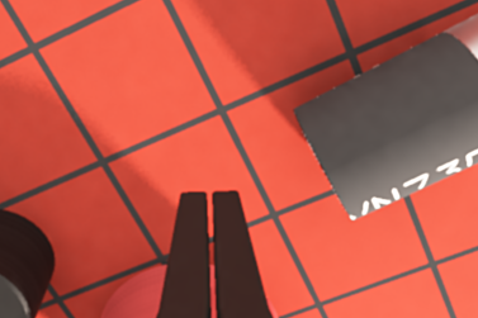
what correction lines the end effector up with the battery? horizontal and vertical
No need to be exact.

5 centimeters right / 1 centimeter up.

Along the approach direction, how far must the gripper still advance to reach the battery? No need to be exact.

3 centimeters.

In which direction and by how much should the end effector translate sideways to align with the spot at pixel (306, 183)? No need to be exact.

3 centimeters right.

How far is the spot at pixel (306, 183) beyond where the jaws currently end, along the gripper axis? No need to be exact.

6 centimeters.

